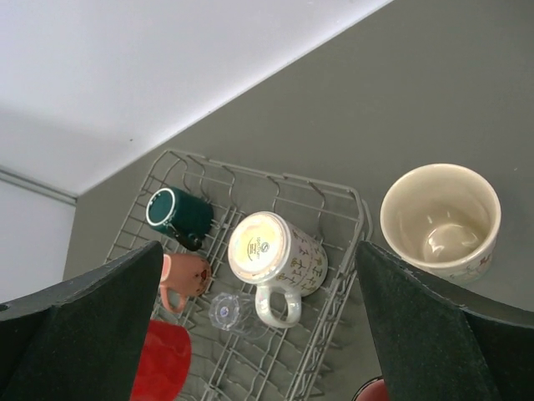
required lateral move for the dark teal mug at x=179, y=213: left
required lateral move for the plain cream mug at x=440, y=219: right
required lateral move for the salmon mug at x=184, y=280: left
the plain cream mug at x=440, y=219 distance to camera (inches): 14.7
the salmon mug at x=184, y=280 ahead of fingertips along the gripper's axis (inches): 6.3
